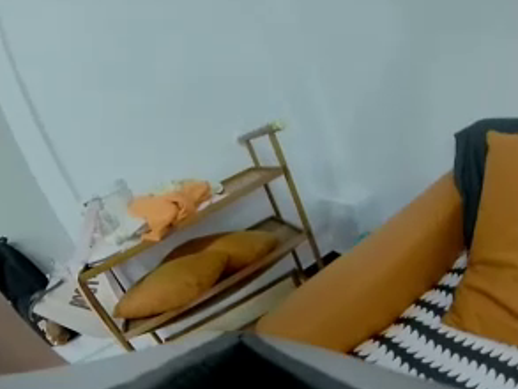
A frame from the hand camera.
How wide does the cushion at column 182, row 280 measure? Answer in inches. 5
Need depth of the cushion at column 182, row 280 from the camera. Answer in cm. 67
